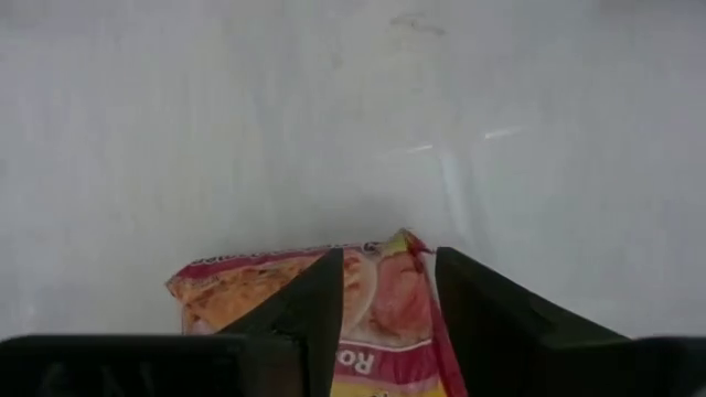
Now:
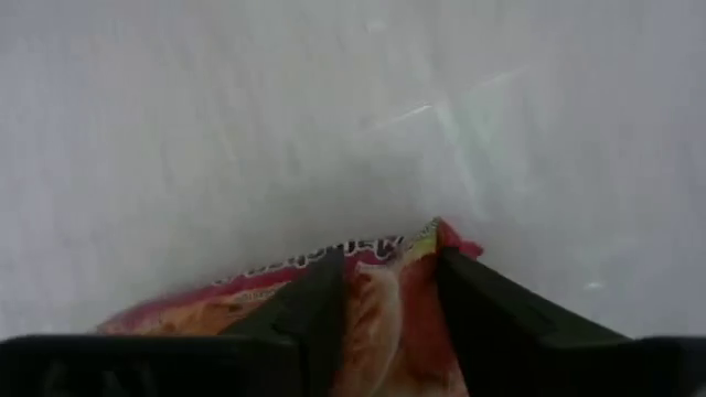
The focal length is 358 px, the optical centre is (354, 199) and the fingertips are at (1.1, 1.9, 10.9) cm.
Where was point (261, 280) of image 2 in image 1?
[282, 256]
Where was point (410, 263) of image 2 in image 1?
[386, 256]
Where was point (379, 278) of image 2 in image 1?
[363, 262]
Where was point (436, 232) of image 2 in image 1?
[403, 237]
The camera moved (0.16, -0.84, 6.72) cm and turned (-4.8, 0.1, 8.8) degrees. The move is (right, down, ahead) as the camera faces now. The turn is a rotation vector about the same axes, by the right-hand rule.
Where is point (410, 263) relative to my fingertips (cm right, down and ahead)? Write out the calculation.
Match in image 1: (386, 256)
Lens distortion: small
Corrected for the turn = (386, 256) rotated by (4.8, -0.1, -8.8) degrees = (391, 220)
Parallax in y = 220 − 263 = -43 px
Pixels from centre = 220 − 199 = 21 px
Depth = (focal length × move down − pixels from centre × move ahead) / parallax = (358 × (-0.84) − 21 × 6.72) / (-43) = (-300.72 − 141.12) / (-43) = -441.84 / (-43) = 10.3 cm
Right of the camera = (x − centre x) × depth / focal length = (410 − 354) × 10.3 / 358 = 1.6 cm
Down from the camera = (y − centre y) × depth / focal length = (263 − 199) × 10.3 / 358 = 1.8 cm
Offset = (right, down, depth) − fingertips = (1.6, 1.8, 10.3) − (1.1, 1.9, 10.9) = (0.5, -0.1, -0.6) cm
Between the fingers? yes
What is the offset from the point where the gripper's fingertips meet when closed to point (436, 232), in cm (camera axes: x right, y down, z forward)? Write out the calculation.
Match in image 1: (403, 237)
Lens distortion: small
Corrected for the turn = (403, 237) rotated by (4.8, -0.1, -8.8) degrees = (405, 199)
Parallax in y = 199 − 232 = -33 px
Pixels from centre = 199 − 199 = 0 px
Depth = (focal length × move down − pixels from centre × move ahead) / parallax = (358 × (-0.84) − 0 × 6.72) / (-33) = (-300.72 − 0) / (-33) = -300.72 / (-33) = 9.1 cm
Right of the camera = (x − centre x) × depth / focal length = (436 − 354) × 9.1 / 358 = 2.1 cm
Down from the camera = (y − centre y) × depth / focal length = (232 − 199) × 9.1 / 358 = 0.8 cm
Offset = (right, down, depth) − fingertips = (2.1, 0.8, 9.1) − (1.1, 1.9, 10.9) = (1.0, -1.1, -1.8) cm
Between the fingers? maybe
